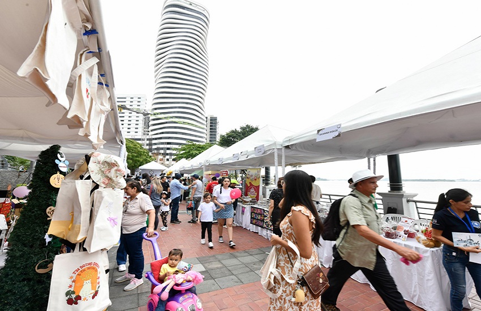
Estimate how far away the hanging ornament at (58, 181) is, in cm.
199.4
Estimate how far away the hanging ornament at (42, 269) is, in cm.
190.5
